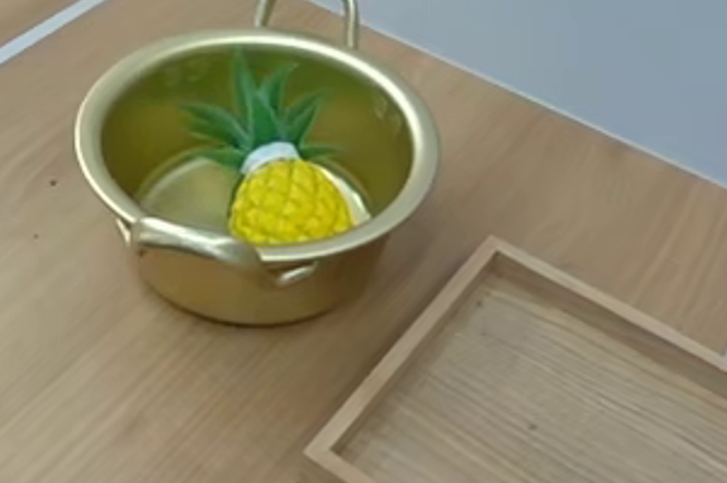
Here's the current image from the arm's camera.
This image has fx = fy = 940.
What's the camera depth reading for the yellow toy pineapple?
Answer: about 423 millimeters
